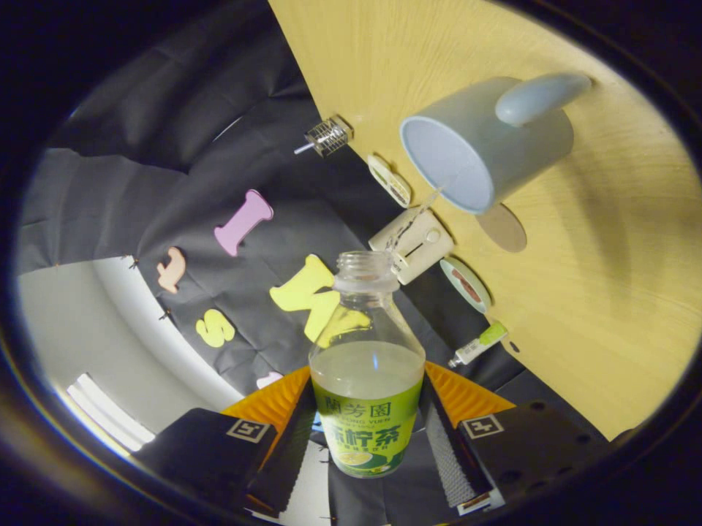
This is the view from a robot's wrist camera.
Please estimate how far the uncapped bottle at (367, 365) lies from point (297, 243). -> 0.794 metres.
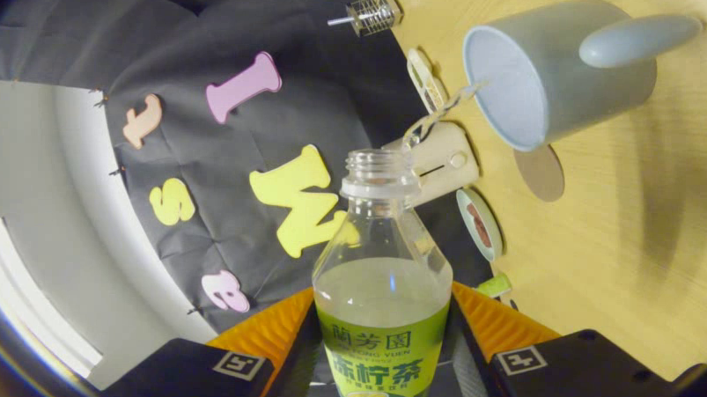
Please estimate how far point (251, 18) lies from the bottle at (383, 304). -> 1.028 metres.
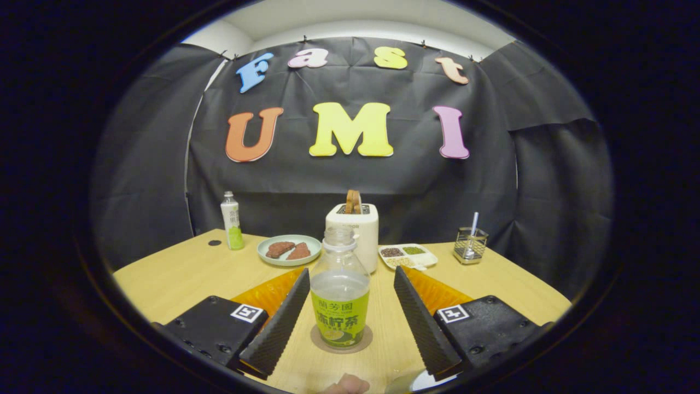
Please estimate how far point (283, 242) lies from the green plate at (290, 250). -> 0.055 metres.
